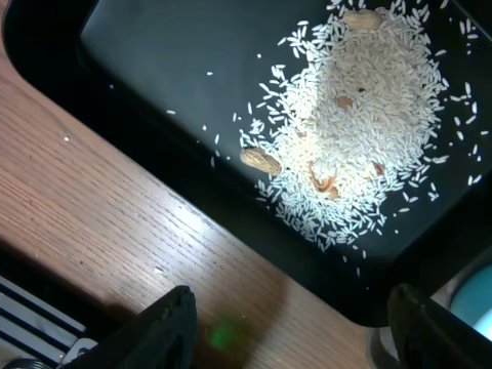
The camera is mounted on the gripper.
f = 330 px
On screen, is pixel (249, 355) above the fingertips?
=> No.
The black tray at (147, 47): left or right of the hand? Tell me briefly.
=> From what I can see, left.
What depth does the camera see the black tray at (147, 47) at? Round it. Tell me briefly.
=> Close to 20 centimeters.
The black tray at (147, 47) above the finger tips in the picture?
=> Yes.
